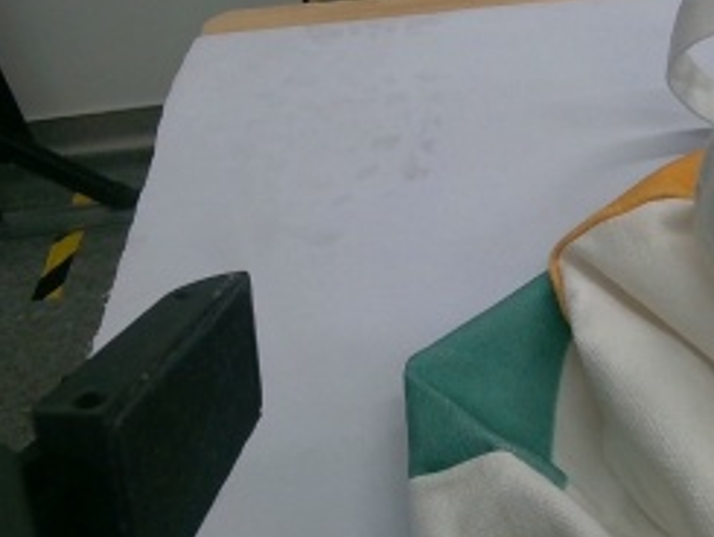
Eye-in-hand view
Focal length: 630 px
**Can you tell if pixel (540, 211) is more than 44 centimeters away from the camera?**
No.

**Is it pixel (613, 281) or pixel (164, 10) that's closer to the camera? Answer in a sentence.**
For pixel (613, 281) versus pixel (164, 10), closer to the camera is pixel (613, 281).

**Does pixel (444, 520) or pixel (120, 156) sit farther from the camera? Answer in a sentence.**
From the camera's viewpoint, the farther of pixel (444, 520) and pixel (120, 156) is pixel (120, 156).

**Farther one, pixel (228, 398) or pixel (633, 45)? Answer in a sentence.**
Given pixel (228, 398) and pixel (633, 45), the farther one from the lens is pixel (633, 45).

**Please compute the straight-line distance between pixel (633, 45) and pixel (444, 520). Answer in a sentence.**
The actual distance between pixel (633, 45) and pixel (444, 520) is close to 31.5 centimeters.

